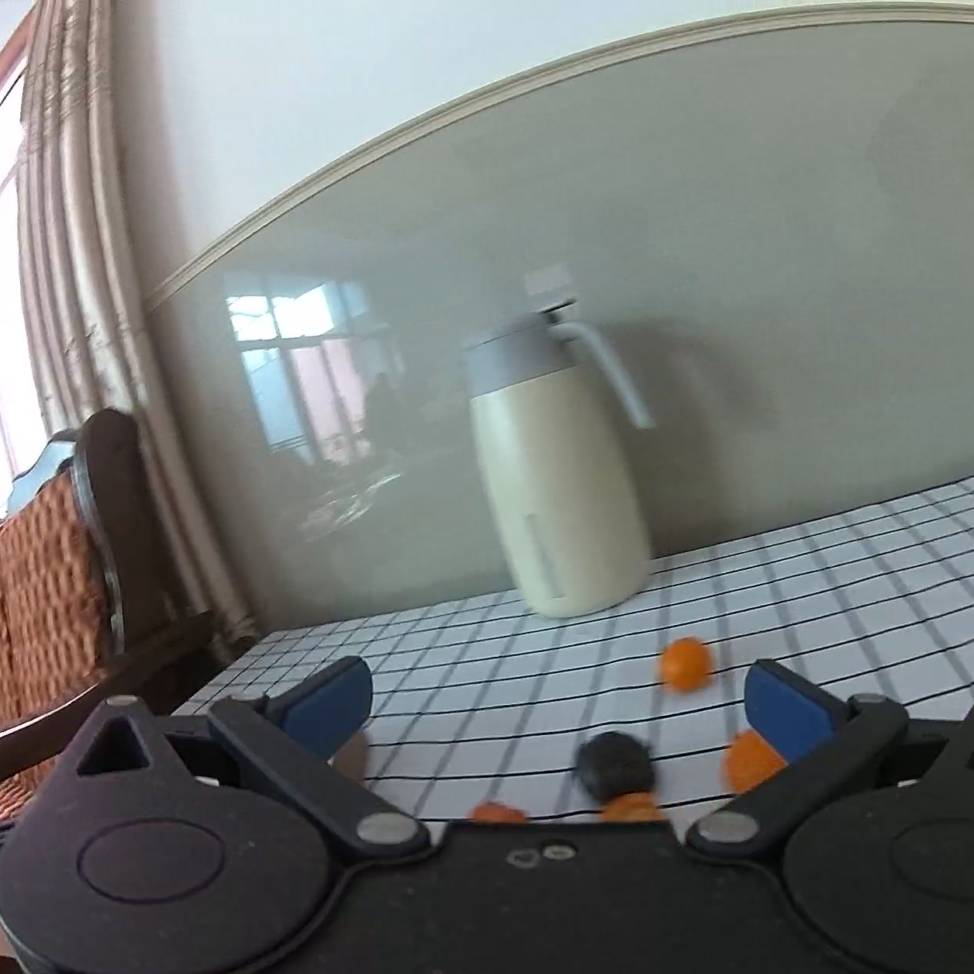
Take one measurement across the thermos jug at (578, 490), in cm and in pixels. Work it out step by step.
Physical span: about 26.8 cm
Edge pixels: (525, 317), (614, 605)
Span in the image = sqrt((614 - 525)^2 + (605 - 317)^2) = 301 px
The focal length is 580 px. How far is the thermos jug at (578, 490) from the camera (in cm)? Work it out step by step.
Distance = focal length * physical span / span in the image = 580 * 26.8 / 301 = 51.6 cm
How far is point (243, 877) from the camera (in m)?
0.043
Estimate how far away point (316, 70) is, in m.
0.563
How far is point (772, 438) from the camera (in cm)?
57.9
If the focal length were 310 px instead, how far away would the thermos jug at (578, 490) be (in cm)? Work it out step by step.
Distance = focal length * physical span / span in the image = 310 * 26.8 / 301 = 27.6 cm
